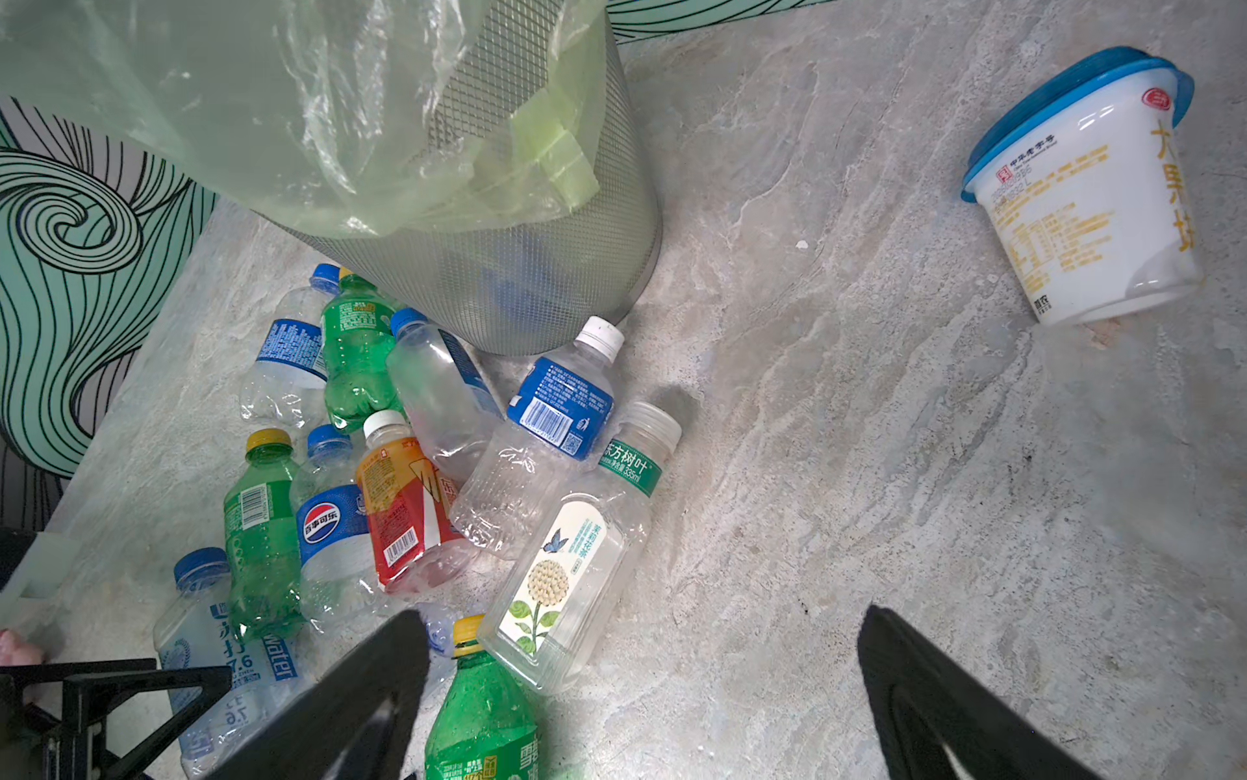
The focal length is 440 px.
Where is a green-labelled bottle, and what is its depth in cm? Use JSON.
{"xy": [262, 532], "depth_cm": 32.8}
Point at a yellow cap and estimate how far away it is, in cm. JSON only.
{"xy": [270, 434], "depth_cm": 38.7}
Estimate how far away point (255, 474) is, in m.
0.355
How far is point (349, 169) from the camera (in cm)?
14.6
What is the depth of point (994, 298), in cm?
28.3
